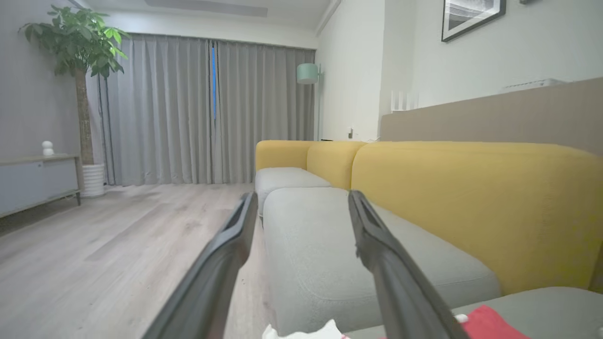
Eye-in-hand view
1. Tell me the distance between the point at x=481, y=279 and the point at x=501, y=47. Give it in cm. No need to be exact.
Around 125 cm
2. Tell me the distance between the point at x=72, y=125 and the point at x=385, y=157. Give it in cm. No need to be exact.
Around 324 cm
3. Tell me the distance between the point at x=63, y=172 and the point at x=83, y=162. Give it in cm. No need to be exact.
Around 55 cm
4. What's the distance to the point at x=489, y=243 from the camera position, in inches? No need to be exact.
Around 26 in
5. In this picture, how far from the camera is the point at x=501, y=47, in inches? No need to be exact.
Around 45 in
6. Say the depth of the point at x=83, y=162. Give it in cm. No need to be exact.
Around 240 cm
